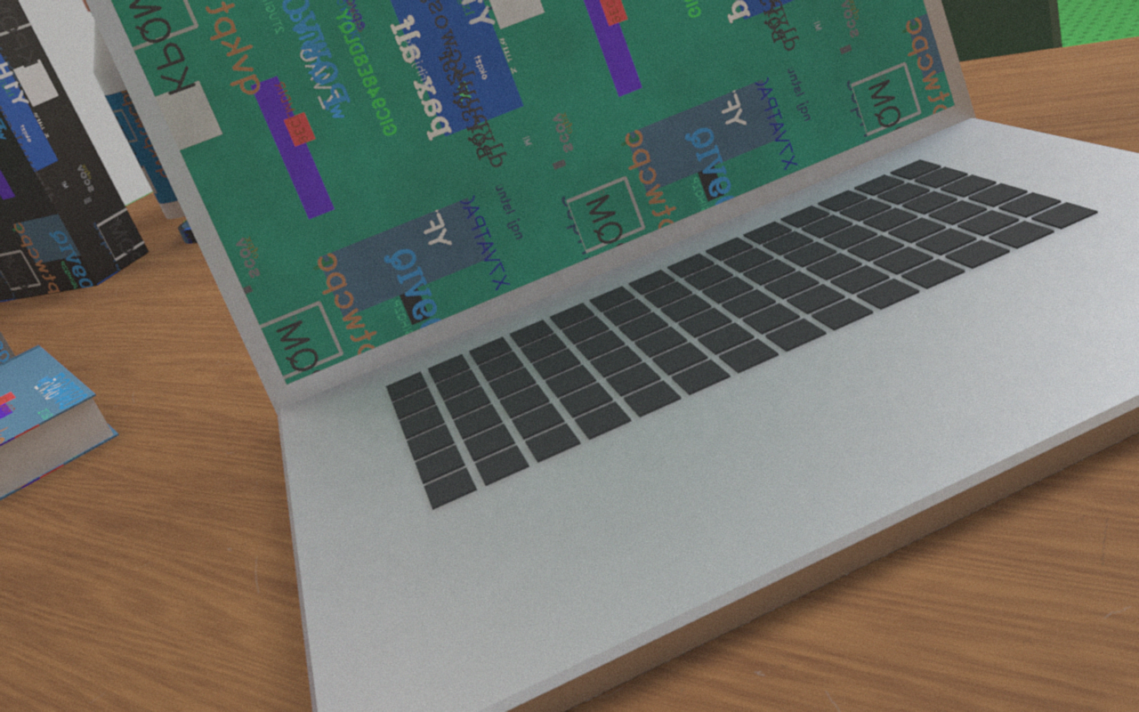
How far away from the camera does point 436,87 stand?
1.517 feet

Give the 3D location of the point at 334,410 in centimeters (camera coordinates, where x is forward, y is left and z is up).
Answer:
(44.7, 9.9, -2.3)

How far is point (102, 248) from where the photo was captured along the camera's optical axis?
0.832m

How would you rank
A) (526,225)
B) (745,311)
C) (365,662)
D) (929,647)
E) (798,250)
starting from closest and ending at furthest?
(929,647) < (365,662) < (745,311) < (798,250) < (526,225)

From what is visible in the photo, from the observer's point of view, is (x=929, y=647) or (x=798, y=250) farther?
(x=798, y=250)

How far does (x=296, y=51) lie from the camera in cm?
44.8

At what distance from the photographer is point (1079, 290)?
1.138ft

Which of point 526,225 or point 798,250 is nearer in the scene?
point 798,250

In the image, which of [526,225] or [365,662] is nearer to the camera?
[365,662]

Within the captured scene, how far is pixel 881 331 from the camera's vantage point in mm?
363

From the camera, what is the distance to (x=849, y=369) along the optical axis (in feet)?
1.141

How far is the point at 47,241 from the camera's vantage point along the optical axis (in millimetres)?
819

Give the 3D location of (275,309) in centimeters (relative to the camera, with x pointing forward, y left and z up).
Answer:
(46.0, 12.7, 2.0)

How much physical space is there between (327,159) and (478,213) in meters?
0.068

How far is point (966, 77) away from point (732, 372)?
0.342 meters

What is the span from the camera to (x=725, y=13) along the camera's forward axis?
1.593 feet

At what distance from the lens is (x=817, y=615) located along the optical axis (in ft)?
0.889

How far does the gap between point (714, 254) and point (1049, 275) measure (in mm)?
144

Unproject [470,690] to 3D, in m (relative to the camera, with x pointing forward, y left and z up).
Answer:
(0.269, 0.025, -0.084)

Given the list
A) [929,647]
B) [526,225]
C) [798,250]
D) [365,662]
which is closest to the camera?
[929,647]

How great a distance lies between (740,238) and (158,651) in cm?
28.5

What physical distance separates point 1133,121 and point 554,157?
0.264m

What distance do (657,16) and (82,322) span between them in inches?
18.93
